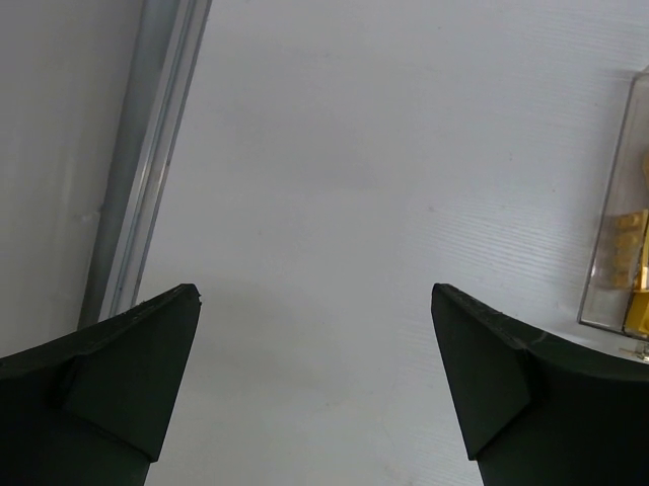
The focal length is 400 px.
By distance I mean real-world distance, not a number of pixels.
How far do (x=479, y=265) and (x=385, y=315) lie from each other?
0.091 m

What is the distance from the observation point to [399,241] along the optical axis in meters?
0.352

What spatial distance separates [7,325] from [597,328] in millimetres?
497

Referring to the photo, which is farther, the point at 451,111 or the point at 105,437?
the point at 451,111

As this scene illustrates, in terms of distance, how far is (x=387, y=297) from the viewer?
0.350 meters

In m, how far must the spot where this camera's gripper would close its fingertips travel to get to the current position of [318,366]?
0.221

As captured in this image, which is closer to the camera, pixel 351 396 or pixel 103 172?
pixel 351 396

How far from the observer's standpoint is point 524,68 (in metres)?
0.350

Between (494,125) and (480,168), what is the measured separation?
0.135 ft

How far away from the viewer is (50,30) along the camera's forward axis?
31.4 centimetres

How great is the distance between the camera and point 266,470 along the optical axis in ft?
1.153

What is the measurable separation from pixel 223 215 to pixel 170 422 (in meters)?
0.199

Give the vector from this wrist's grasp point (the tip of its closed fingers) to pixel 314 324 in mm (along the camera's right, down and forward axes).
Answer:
(-5, 52, 206)

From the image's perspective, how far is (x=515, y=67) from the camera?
35.1 cm

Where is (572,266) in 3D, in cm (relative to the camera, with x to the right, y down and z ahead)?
(20.8, 1.5, 33.4)

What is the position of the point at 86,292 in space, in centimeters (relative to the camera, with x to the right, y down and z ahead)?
(-25.6, 4.6, 41.9)

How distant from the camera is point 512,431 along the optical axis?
0.086 meters

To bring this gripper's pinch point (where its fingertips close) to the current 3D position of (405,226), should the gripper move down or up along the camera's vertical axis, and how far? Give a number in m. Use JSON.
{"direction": "up", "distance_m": 0.036}

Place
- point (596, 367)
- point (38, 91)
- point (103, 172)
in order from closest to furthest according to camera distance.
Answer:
point (596, 367), point (38, 91), point (103, 172)

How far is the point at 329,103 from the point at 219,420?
1.011 ft

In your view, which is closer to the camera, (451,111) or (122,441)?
(122,441)

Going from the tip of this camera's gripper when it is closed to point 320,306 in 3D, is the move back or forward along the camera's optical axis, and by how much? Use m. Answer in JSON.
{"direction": "forward", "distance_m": 0.206}

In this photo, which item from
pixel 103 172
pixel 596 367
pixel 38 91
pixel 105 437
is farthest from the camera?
pixel 103 172

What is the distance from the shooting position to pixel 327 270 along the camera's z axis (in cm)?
35.7

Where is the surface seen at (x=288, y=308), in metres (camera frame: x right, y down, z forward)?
(-0.035, 0.054, 0.359)

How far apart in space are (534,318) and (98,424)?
0.336m

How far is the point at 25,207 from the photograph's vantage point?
0.325 metres
